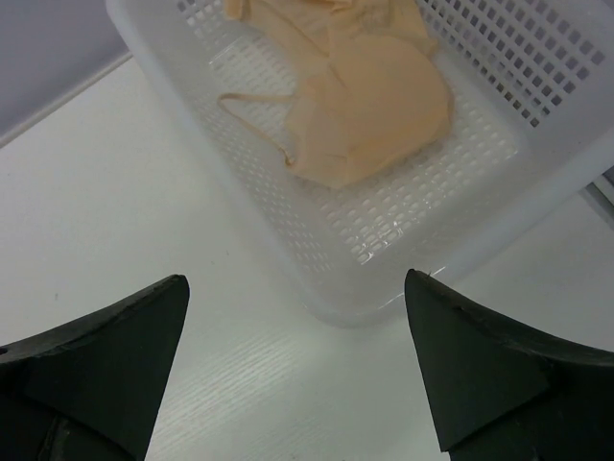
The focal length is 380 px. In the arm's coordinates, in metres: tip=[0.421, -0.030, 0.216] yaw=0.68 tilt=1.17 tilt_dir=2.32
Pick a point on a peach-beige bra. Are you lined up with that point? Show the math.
Peach-beige bra: at (369, 107)
Going straight down, the gripper lands at: (327, 305)
Offset right in the picture ≈ 0.034 m
Offset up in the picture ≈ 0.164 m
Picture right, in the arm's axes = (cos(yaw), sin(yaw)) = (cos(0.68), sin(0.68)) = (0.778, 0.629)
Picture up, in the arm's axes = (-sin(yaw), cos(yaw)) = (-0.629, 0.778)
Move = offset right · picture right + offset up · picture up = 0.034 · (0.778, 0.629) + 0.164 · (-0.629, 0.778) = (-0.077, 0.149) m
Target = tip + move = (0.421, -0.030) + (-0.077, 0.149) = (0.344, 0.119) m
Distance to move = √((-0.077)² + 0.149²) = 0.168 m
Lined up (within 0.02 m)? 0.168 ≥ 0.02, so no
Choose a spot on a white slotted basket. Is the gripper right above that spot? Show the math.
White slotted basket: at (422, 216)
Going straight down, the gripper lands at: (327, 305)
Offset right in the picture ≈ 0.073 m
Offset up in the picture ≈ 0.084 m
Picture right, in the arm's axes = (cos(yaw), sin(yaw)) = (cos(0.68), sin(0.68)) = (0.778, 0.629)
Picture up, in the arm's axes = (-sin(yaw), cos(yaw)) = (-0.629, 0.778)
Move = offset right · picture right + offset up · picture up = 0.073 · (0.778, 0.629) + 0.084 · (-0.629, 0.778) = (0.004, 0.111) m
Target = tip + move = (0.421, -0.030) + (0.004, 0.111) = (0.425, 0.081) m
Distance to move = √(0.004² + 0.111²) = 0.111 m
Lined up (within 0.02 m)? 0.111 ≥ 0.02, so no
